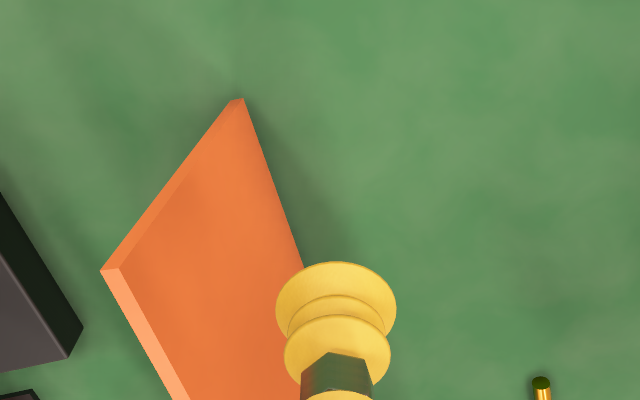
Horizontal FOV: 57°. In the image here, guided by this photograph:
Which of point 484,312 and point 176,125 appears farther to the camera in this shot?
point 484,312

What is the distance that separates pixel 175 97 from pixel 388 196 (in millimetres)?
110

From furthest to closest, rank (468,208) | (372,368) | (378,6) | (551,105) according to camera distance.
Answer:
(468,208)
(551,105)
(378,6)
(372,368)

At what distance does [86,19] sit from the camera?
249 mm

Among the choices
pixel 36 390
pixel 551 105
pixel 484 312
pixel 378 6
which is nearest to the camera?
pixel 378 6

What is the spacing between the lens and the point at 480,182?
286mm

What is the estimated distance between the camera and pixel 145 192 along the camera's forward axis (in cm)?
28.9

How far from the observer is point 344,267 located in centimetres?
11.6

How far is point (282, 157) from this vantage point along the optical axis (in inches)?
11.01

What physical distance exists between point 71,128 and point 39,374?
164mm

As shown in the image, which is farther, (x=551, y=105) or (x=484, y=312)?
(x=484, y=312)

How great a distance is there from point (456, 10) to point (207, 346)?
16.5 centimetres

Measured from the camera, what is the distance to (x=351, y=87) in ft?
0.862

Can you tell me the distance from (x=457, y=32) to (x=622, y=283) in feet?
0.548

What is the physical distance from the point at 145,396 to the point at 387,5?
0.868 ft

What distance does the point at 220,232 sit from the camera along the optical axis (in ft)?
0.724

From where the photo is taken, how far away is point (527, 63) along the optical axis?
25.7 centimetres

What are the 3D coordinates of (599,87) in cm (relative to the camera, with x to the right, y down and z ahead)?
(12.3, -5.0, 26.2)

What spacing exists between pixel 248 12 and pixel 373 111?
2.73 inches

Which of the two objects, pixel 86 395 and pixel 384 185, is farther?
pixel 86 395

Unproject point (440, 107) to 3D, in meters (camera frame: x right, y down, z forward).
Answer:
(0.054, -0.042, 0.267)

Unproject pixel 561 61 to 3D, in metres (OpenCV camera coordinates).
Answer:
(0.104, -0.060, 0.257)

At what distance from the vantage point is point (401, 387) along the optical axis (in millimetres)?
354
